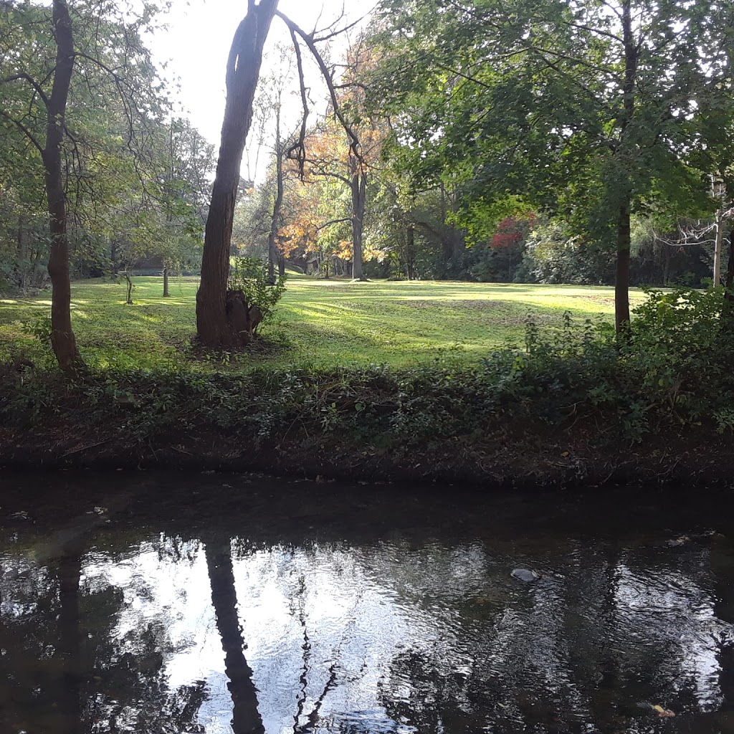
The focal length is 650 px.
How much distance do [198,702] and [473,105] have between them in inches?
381

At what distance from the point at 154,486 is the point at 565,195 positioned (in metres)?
8.23

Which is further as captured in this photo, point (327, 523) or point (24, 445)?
point (24, 445)

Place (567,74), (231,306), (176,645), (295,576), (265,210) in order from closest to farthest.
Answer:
(176,645)
(295,576)
(567,74)
(231,306)
(265,210)

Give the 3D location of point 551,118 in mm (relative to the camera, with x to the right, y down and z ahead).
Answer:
(2731, -3676, 9578)

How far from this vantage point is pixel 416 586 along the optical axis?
6.77 metres

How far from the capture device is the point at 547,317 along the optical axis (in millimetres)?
18719

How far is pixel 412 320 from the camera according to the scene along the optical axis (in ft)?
61.9

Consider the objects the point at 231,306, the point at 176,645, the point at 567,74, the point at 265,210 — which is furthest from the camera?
the point at 265,210

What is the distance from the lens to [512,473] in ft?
30.9

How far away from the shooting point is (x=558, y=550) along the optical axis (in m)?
7.59

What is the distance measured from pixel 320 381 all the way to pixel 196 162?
44355 millimetres

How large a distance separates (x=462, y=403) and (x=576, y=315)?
1026 centimetres

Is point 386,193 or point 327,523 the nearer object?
point 327,523

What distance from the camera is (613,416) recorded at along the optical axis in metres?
9.77

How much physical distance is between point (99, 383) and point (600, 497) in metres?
8.22

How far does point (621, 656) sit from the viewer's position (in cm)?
545

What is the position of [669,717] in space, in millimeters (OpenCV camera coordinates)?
(2162, 2505, 4621)

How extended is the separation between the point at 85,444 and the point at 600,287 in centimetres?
2848

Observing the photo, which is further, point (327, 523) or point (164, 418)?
point (164, 418)

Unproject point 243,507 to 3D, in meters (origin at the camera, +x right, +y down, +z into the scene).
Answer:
(-1.71, 1.95, 8.97)

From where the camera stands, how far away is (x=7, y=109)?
11.3 meters

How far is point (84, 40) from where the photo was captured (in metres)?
11.1
